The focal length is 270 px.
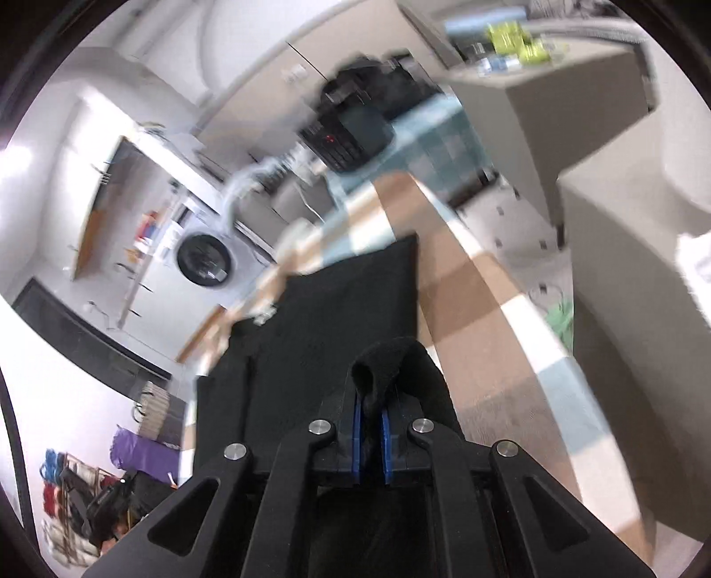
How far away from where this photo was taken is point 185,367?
2.578m

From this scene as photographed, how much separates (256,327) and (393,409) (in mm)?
427

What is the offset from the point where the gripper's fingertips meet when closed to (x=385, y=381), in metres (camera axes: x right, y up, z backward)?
(0.006, 0.009, 0.031)

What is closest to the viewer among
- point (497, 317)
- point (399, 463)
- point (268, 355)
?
point (399, 463)

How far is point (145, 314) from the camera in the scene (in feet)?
7.134

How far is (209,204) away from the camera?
163.6 cm

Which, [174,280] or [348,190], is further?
[174,280]

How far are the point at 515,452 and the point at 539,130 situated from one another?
1.916 ft

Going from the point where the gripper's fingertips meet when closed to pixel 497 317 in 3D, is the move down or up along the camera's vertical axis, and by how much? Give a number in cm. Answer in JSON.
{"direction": "up", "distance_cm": 2.8}

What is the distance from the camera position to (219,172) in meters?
1.598

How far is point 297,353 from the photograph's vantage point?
325mm

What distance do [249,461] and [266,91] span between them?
2.576 metres

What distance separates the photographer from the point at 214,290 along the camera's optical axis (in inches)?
80.57

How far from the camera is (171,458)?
113.7 centimetres

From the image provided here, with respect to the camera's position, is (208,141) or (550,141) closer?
(550,141)

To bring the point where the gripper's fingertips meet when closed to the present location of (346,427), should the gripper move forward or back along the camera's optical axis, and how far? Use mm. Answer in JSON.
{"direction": "back", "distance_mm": 48}

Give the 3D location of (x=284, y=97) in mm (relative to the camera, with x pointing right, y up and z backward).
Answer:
(-702, 1786, -1704)

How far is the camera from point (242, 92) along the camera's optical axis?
1574mm

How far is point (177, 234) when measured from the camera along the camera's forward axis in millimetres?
1675

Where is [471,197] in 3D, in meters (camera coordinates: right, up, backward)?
(0.420, 0.440, -0.963)

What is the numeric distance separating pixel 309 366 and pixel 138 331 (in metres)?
3.285

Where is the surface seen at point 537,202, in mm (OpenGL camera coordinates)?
(431, 266, -547)

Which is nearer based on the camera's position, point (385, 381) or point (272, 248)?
point (385, 381)

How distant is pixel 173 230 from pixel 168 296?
78.7 centimetres

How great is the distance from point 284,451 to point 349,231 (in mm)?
405

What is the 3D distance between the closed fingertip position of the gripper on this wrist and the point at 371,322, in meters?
0.137

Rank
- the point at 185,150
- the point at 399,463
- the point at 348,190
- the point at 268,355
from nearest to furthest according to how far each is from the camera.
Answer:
1. the point at 399,463
2. the point at 268,355
3. the point at 348,190
4. the point at 185,150
